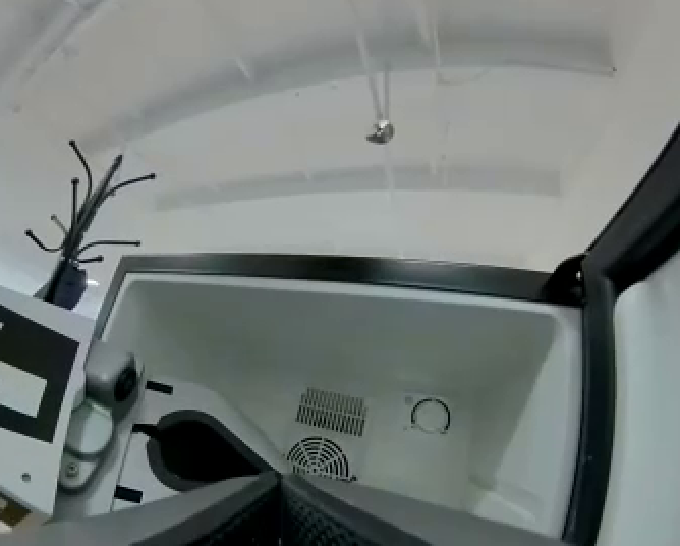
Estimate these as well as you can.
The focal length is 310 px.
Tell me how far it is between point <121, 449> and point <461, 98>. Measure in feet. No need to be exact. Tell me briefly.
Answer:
~11ft
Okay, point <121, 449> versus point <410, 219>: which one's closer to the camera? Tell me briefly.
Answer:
Should be point <121, 449>.
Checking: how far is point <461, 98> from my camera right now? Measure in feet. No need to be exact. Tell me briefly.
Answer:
It's 9ft away.
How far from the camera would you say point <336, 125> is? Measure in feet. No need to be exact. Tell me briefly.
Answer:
10ft or so.
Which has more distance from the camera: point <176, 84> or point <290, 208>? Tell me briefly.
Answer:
My answer is point <290, 208>.
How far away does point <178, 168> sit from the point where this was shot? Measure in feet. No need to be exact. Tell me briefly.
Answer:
Roughly 13ft from the viewpoint.
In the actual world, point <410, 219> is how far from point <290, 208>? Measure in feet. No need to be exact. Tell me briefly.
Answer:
They're about 5ft apart.
